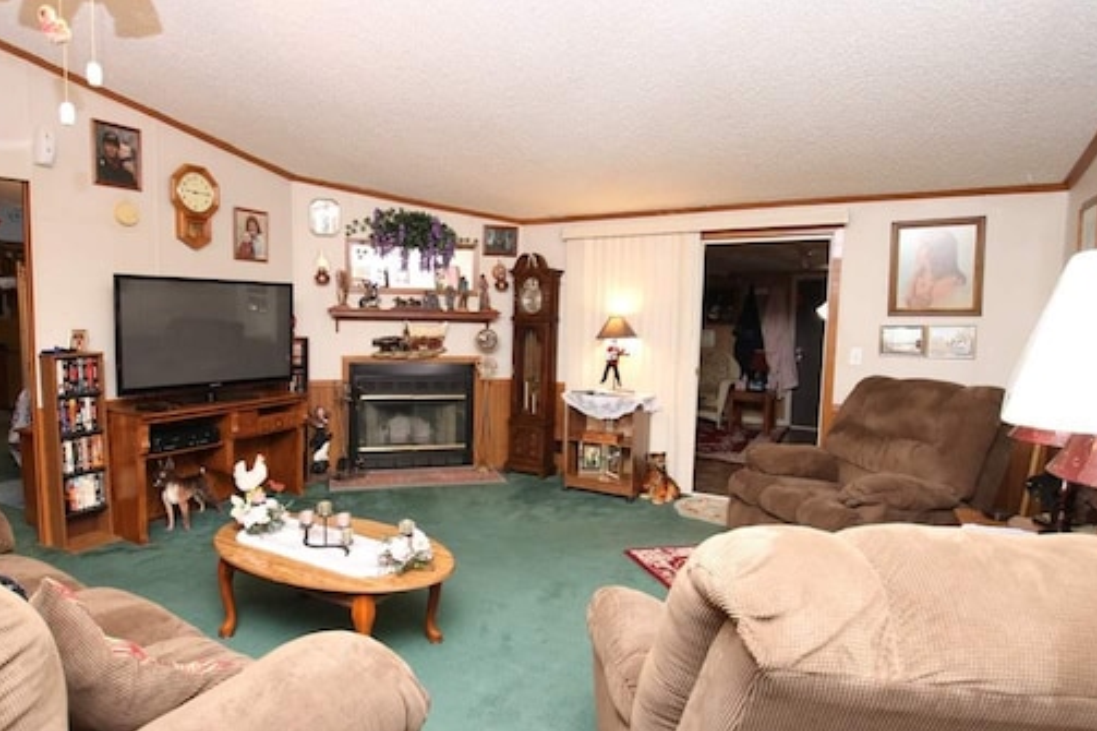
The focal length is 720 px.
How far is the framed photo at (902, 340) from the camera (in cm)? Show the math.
Endpoints: (879, 340), (926, 340)
Physical size ≈ 30.5 cm
Size in the image = 926 - 879 = 47 px
Distance = focal length × physical size / size in the image = 720 × 30.5 / 47 = 467.2 cm
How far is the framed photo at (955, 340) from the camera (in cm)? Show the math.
Endpoints: (928, 342), (976, 342)
Physical size ≈ 30.6 cm
Size in the image = 976 - 928 = 48 px
Distance = focal length × physical size / size in the image = 720 × 30.6 / 48 = 459.0 cm
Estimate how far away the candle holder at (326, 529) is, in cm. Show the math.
Endpoints: (300, 525), (351, 525)
Physical size ≈ 21.1 cm
Size in the image = 351 - 300 = 51 px
Distance = focal length × physical size / size in the image = 720 × 21.1 / 51 = 297.9 cm
